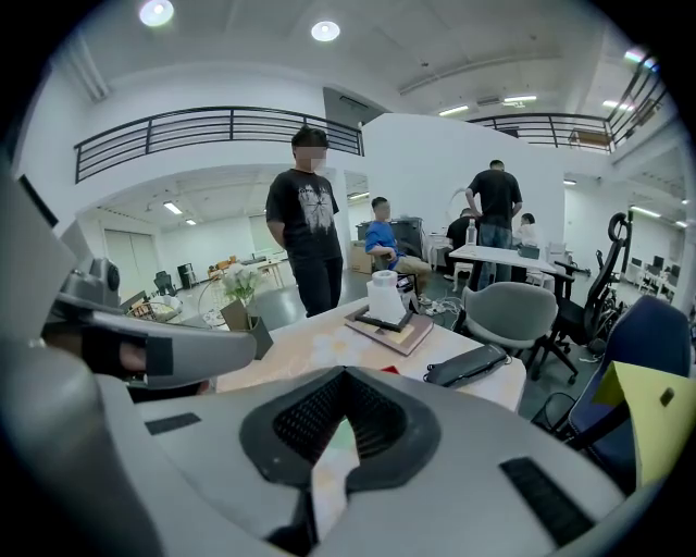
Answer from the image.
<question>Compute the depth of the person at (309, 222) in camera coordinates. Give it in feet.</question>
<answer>2.9 feet</answer>
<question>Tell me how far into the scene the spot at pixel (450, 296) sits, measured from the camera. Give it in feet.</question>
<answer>6.3 feet</answer>
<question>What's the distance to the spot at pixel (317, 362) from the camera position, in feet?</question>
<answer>1.2 feet</answer>
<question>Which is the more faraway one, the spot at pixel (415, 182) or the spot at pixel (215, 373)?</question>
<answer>the spot at pixel (415, 182)</answer>
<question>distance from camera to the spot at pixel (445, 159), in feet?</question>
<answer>7.4 feet</answer>
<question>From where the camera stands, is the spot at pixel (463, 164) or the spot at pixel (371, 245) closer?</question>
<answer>the spot at pixel (371, 245)</answer>
